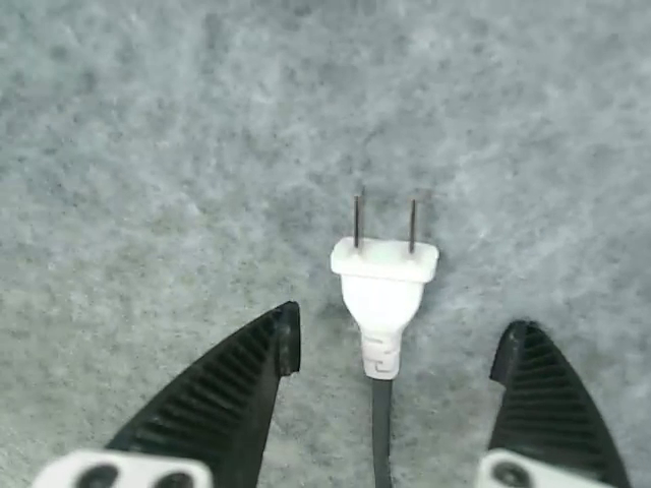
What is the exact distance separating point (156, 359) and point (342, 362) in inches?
2.71

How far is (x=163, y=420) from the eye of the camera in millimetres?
84

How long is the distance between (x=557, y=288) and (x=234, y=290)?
3.35 inches

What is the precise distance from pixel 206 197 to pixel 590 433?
0.100m

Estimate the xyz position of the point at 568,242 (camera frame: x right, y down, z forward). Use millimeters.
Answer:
(49, 0, 98)

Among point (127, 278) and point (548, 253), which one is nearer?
point (548, 253)

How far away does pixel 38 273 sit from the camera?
6.15 inches

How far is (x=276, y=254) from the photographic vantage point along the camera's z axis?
123 millimetres

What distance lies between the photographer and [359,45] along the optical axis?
9.2 centimetres

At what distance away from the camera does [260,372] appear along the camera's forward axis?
0.329ft

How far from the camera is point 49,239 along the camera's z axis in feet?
0.482

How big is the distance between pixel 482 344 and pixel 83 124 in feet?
0.388

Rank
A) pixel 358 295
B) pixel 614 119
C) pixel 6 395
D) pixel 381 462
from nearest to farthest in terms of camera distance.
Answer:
pixel 614 119 → pixel 358 295 → pixel 381 462 → pixel 6 395

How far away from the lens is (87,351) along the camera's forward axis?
16.8 centimetres

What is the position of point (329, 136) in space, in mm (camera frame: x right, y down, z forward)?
(-2, -24, 103)

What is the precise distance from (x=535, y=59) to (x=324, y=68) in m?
0.041

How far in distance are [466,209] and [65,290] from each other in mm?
134

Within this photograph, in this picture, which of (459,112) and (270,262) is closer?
(459,112)

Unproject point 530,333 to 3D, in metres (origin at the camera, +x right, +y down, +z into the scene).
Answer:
(0.045, 0.021, 0.107)

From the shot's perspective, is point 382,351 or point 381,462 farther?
point 381,462

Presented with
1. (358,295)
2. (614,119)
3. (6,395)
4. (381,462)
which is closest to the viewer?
(614,119)

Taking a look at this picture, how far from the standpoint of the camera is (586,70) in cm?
8.3

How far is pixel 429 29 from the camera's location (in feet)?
0.286
